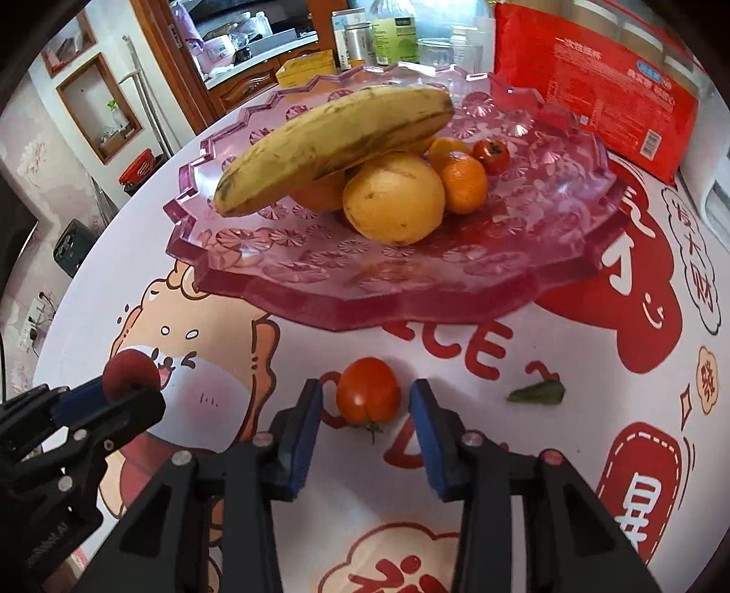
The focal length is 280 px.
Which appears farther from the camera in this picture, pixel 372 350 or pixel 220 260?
pixel 372 350

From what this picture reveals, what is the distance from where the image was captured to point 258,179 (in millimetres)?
109

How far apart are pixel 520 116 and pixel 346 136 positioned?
16.3cm

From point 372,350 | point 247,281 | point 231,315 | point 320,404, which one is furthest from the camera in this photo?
point 231,315

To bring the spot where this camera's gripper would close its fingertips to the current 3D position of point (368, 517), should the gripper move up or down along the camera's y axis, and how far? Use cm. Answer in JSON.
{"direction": "down", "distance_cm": 5.8}

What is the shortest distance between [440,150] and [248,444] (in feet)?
0.65

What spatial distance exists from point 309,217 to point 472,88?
0.19m

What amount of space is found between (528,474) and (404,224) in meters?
0.12

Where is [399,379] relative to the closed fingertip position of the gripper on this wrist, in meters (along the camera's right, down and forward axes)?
(0.015, -0.005, 0.004)

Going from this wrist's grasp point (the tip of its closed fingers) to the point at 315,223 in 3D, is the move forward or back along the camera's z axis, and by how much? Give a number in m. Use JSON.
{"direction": "forward", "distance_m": 0.043}

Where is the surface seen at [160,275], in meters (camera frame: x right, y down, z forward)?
(-0.185, -0.034, 0.199)

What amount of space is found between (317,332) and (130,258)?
0.864ft

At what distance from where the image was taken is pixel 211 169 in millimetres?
149

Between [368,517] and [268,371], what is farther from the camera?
[268,371]

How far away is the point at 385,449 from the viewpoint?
0.12 m

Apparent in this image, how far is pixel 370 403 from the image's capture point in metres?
0.11

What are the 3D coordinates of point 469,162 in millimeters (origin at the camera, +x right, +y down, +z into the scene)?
(61, -89, 138)

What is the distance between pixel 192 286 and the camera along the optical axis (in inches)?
7.25

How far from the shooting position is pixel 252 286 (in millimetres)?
85

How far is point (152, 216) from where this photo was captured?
257 millimetres

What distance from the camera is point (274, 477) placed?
6.6 cm

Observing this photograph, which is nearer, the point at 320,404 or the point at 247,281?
the point at 247,281

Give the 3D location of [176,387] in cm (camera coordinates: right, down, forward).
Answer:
(-12.4, 4.8, 14.8)

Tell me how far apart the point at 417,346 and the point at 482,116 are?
202 millimetres

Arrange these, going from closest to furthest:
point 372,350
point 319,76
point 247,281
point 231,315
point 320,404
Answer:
1. point 247,281
2. point 320,404
3. point 372,350
4. point 231,315
5. point 319,76

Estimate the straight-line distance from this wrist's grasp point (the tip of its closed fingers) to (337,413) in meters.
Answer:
0.02

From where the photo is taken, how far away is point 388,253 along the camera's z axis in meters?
0.15
